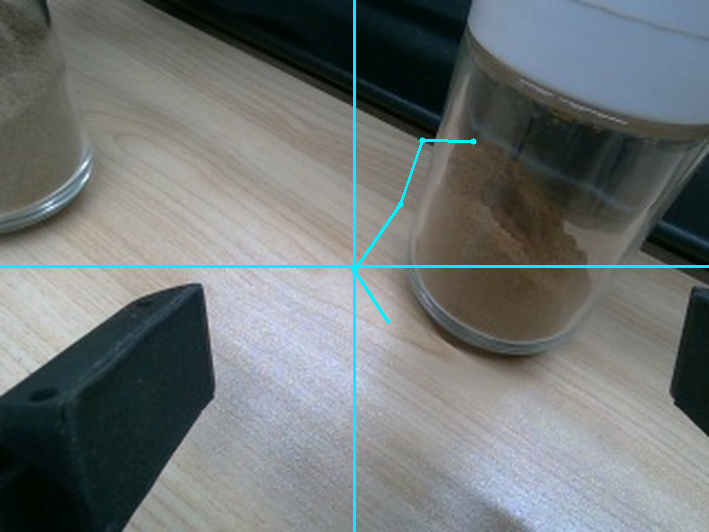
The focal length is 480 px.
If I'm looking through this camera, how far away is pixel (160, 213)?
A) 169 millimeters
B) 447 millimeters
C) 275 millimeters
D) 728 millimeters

A) 169 millimeters

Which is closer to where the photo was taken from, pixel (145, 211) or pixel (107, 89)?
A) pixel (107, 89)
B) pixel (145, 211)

B) pixel (145, 211)

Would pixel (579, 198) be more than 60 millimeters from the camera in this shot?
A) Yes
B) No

A) Yes

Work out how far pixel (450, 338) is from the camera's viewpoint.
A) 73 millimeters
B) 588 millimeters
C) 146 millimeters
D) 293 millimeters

C) 146 millimeters

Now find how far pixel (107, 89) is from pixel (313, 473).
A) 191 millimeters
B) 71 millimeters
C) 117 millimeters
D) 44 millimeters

A) 191 millimeters

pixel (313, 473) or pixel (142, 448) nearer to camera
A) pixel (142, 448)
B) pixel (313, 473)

A) pixel (142, 448)

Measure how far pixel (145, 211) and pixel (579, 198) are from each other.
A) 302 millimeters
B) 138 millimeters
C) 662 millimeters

B) 138 millimeters

